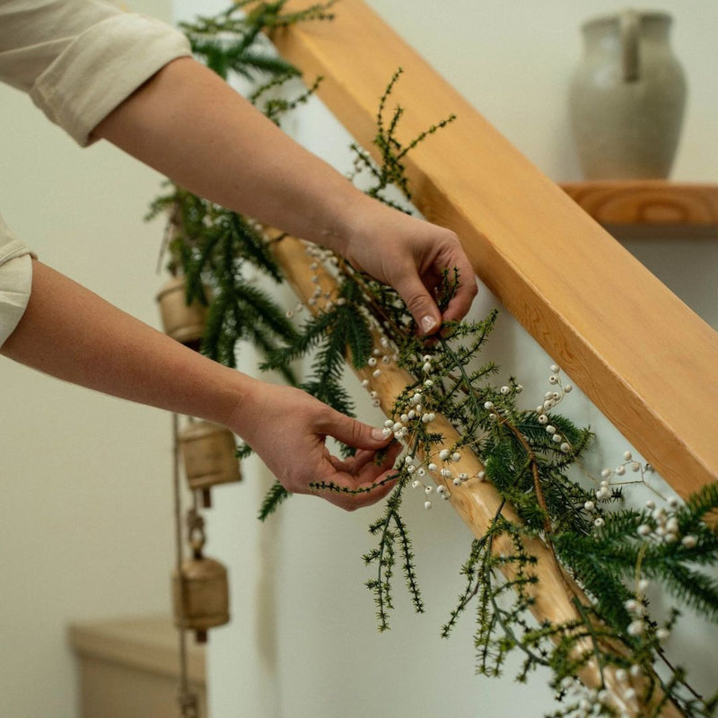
est. distance the second brass bell @ (209,457) to the vase handle @ (629,45) (centimeters): 70
the vase handle camera distance (centimeters): 175
distance from camera to the hanging bell @ (200,596) (centimeters): 180
